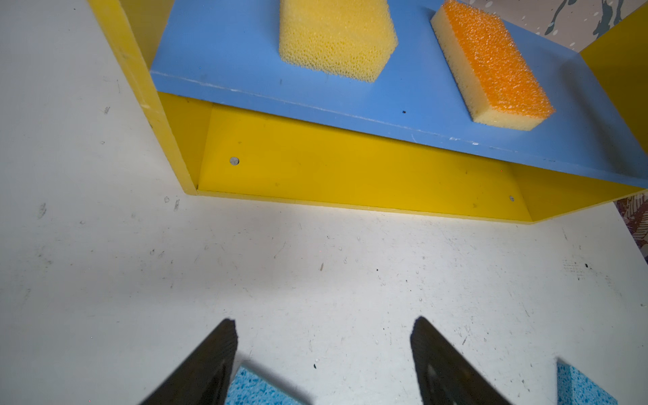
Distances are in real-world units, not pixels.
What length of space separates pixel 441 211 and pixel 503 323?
0.152 meters

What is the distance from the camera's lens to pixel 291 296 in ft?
0.745

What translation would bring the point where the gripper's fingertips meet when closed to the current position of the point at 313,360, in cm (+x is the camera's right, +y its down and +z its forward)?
(-0.9, 9.2, 11.7)

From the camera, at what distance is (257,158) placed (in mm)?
258

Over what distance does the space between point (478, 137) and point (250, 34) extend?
6.92 inches

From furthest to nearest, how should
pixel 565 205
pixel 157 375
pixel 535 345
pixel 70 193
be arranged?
1. pixel 565 205
2. pixel 535 345
3. pixel 70 193
4. pixel 157 375

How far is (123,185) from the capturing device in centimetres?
21.7

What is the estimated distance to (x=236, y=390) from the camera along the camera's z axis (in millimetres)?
175

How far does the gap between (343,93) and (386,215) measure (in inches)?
7.37

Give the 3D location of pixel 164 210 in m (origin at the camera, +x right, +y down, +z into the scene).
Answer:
(-0.153, 0.011, 0.221)

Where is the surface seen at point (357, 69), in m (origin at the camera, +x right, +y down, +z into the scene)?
(0.023, -0.079, 0.149)

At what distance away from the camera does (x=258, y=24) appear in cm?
14.6

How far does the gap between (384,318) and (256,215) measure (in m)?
0.174

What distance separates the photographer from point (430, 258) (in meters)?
0.295

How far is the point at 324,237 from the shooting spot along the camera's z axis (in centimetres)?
26.1

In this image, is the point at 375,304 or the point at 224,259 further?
the point at 375,304

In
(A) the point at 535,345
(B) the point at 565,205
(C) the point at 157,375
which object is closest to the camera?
(C) the point at 157,375

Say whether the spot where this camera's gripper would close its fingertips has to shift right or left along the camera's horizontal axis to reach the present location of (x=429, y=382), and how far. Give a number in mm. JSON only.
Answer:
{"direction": "right", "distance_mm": 38}

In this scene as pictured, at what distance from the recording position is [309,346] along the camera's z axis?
0.216 m

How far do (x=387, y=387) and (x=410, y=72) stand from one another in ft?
0.889

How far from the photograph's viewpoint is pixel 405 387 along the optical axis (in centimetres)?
22.8

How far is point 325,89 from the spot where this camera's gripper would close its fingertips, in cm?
12.4

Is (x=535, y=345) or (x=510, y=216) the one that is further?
(x=510, y=216)

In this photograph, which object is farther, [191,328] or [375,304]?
[375,304]

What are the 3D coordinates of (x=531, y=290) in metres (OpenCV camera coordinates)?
(0.301, 0.125, 0.328)

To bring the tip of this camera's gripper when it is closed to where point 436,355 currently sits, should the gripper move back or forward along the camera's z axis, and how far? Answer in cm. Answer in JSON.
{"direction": "back", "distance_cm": 2.0}

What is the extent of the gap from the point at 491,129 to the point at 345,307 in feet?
0.669
